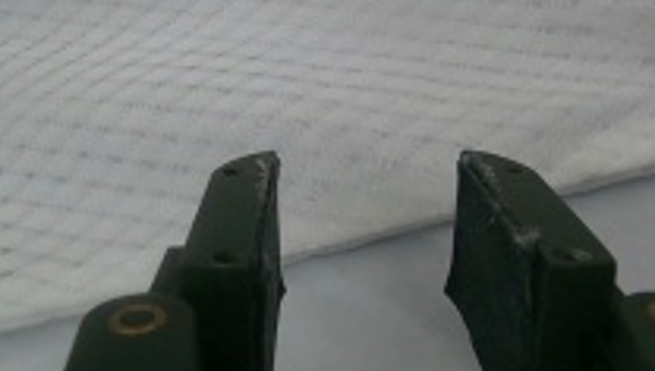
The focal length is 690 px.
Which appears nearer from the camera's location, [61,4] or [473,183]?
[473,183]

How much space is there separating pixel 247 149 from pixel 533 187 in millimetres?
73

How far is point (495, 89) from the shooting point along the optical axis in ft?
0.469

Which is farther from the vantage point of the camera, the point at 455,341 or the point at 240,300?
the point at 455,341

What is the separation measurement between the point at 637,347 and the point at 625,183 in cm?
7.6

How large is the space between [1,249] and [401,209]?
0.284 ft

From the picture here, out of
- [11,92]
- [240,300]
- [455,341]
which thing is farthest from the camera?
[11,92]

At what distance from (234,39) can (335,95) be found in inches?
1.15

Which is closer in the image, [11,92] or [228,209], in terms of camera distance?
[228,209]

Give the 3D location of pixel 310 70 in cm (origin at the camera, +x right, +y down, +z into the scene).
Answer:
(-0.4, -2.5, 15.2)

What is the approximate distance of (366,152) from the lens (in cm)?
14.1

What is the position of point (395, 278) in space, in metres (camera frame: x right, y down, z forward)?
(0.013, 0.018, 0.131)

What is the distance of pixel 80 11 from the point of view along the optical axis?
0.560ft

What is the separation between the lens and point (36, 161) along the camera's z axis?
0.155m

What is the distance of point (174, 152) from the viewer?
15.0cm

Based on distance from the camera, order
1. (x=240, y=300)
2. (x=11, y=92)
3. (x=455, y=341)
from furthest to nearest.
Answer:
(x=11, y=92), (x=455, y=341), (x=240, y=300)

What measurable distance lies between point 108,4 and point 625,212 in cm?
12.8

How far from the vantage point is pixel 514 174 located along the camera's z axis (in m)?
0.093

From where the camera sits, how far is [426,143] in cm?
14.0

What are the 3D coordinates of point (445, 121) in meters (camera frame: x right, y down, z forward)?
(0.024, -0.013, 0.141)

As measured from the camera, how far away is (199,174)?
0.483 feet

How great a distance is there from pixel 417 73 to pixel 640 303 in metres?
0.086

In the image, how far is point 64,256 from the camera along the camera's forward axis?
14.6cm
